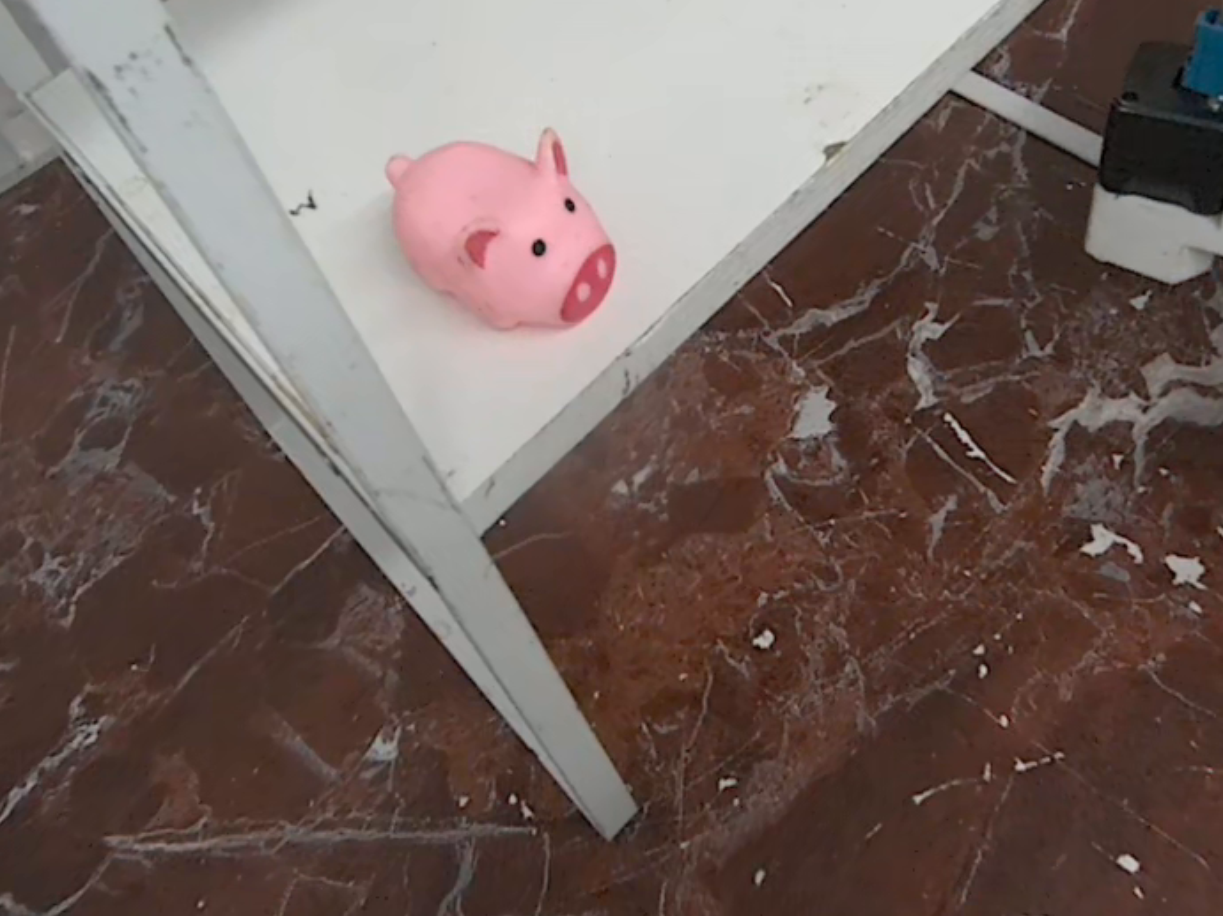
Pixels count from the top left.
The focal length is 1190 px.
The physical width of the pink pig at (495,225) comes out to 4 centimeters.
